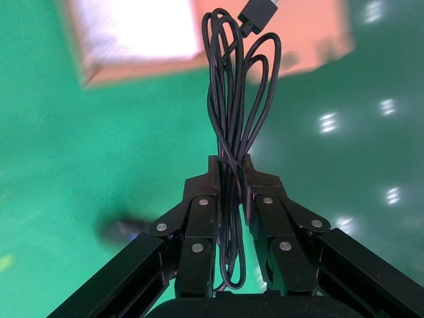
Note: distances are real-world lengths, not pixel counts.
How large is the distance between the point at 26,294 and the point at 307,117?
0.477 metres

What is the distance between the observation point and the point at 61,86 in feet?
1.061

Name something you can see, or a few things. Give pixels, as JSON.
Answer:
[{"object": "black rectangular USB plug", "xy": [257, 14]}, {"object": "thin black cord", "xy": [236, 86]}]

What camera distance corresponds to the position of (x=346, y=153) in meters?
0.558

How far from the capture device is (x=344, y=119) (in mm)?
544

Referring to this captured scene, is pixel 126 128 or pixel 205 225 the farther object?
pixel 126 128

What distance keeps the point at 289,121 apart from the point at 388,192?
28.4 centimetres

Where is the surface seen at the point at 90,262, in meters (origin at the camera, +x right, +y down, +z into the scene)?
(-0.145, 0.124, 0.341)

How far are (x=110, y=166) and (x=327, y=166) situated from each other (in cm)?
39.3

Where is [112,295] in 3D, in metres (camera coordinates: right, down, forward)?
(-0.026, 0.035, 0.074)

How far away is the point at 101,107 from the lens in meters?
0.346

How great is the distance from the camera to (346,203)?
57.2 cm

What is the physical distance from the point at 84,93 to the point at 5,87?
76mm

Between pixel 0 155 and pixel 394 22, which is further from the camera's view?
pixel 394 22

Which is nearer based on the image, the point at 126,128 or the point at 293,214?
the point at 293,214

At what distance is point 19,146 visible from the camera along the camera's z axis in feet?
0.995

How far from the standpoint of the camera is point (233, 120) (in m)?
0.146

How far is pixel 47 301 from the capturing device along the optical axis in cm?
31.9
